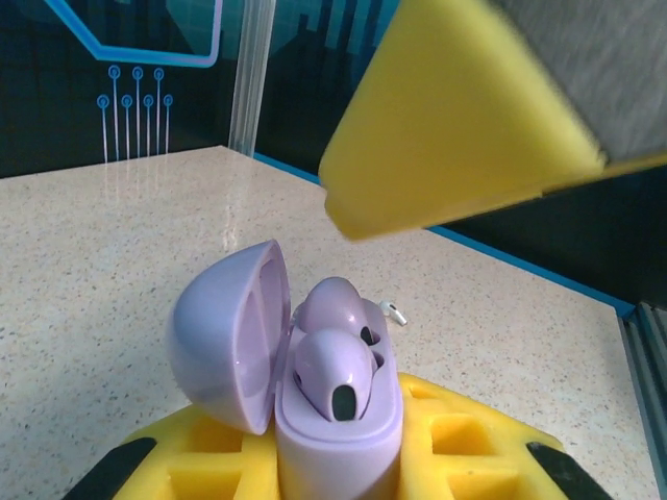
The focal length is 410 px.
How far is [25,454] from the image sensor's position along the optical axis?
21.8 cm

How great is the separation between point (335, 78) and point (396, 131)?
2.284 feet

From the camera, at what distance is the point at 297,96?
74.2 cm

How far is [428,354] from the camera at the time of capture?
369 mm

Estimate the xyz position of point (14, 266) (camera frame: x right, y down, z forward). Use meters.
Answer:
(-0.276, 0.015, 0.347)

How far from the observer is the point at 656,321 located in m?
0.55

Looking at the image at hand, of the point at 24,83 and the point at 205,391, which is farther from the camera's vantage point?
the point at 24,83

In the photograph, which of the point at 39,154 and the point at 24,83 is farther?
the point at 39,154

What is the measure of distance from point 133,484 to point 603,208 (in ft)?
2.16

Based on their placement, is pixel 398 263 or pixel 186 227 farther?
pixel 398 263

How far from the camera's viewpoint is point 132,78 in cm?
57.7

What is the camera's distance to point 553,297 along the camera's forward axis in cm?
52.7

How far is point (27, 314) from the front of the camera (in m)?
0.30

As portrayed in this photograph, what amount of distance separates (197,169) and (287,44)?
11.16 inches

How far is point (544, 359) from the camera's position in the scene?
401 millimetres

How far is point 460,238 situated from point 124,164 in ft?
1.74

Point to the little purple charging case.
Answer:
[334, 416]

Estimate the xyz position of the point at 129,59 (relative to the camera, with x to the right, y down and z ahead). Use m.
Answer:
(-0.285, -0.265, 0.562)
